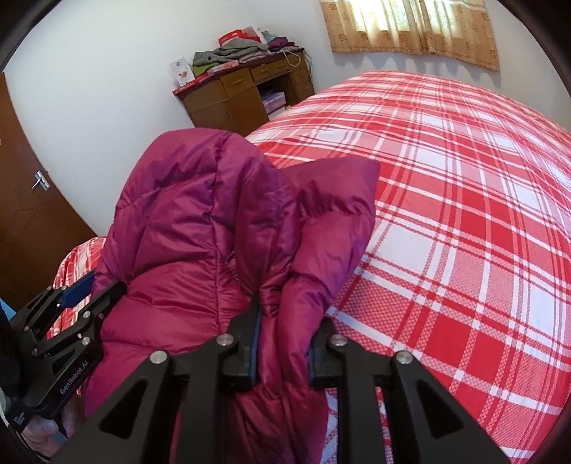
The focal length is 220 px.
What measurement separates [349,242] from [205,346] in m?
0.082

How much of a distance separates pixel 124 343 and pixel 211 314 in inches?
2.65

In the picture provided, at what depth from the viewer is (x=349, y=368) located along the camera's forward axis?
0.063m

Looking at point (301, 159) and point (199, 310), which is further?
point (301, 159)

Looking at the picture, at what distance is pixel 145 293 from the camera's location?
128 mm

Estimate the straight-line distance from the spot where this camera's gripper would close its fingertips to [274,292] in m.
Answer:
0.025

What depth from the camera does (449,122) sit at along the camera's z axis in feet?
0.875

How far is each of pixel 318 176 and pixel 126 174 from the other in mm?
1887

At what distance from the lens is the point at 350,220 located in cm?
11.6

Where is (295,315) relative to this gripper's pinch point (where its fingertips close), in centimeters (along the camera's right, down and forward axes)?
(0.5, -0.7, -3.9)

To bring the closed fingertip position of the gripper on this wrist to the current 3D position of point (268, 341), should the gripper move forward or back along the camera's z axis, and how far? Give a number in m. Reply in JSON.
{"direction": "back", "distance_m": 0.039}

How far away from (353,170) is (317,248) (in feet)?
0.190

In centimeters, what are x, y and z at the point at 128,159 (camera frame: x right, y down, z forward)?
(-122.4, -69.1, 137.6)

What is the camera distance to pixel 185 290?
0.422 ft

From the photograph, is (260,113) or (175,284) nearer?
(175,284)

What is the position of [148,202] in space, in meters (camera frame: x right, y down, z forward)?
(-0.103, -0.033, 0.149)

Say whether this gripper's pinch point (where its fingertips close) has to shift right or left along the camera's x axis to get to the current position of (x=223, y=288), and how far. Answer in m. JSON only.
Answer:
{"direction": "left", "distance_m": 0.037}

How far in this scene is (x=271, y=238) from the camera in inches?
4.79

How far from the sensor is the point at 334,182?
0.124 meters

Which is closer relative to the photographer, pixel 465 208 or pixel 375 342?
pixel 375 342

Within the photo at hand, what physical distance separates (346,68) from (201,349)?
2.409m

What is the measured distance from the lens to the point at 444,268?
0.130 m

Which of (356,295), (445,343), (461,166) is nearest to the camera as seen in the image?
(445,343)

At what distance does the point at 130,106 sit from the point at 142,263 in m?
1.870

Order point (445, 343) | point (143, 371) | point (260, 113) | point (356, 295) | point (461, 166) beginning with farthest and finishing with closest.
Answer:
point (260, 113) > point (461, 166) > point (356, 295) > point (445, 343) > point (143, 371)

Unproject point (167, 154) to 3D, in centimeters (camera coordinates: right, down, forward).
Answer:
(-8.7, -6.9, 14.3)

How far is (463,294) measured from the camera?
11.3 centimetres
